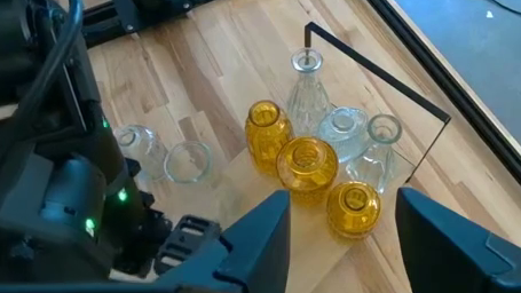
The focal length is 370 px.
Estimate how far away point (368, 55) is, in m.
0.653
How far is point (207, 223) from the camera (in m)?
0.316
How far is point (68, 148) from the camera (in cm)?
22.1
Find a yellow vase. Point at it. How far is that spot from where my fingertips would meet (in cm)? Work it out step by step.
Where the fingertips would meet: at (345, 204), depth: about 10.9 cm
Yellow vase: at (270, 134), depth: about 43.2 cm
Ahead = object depth - fingertip depth = 43.2 - 10.9 = 32.3 cm
Right of the fingertips: about -5.6 cm
Down from the fingertips: about -2.6 cm
Straight-line distance = sqrt(ahead^2 + right^2 + down^2) = sqrt(32.3^2 + (-5.6)^2 + (-2.6)^2) = 32.9 cm
